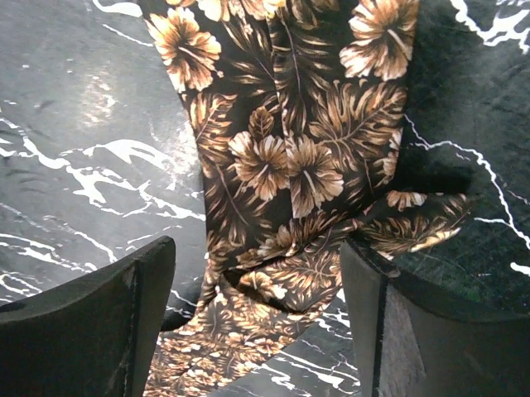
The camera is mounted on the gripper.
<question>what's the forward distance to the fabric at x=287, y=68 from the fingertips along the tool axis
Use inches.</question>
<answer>0.6</answer>
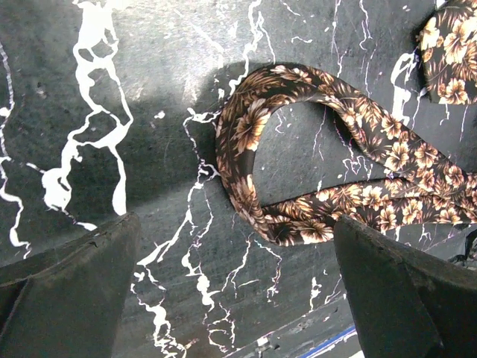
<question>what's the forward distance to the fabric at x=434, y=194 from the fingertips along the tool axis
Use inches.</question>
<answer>3.6</answer>
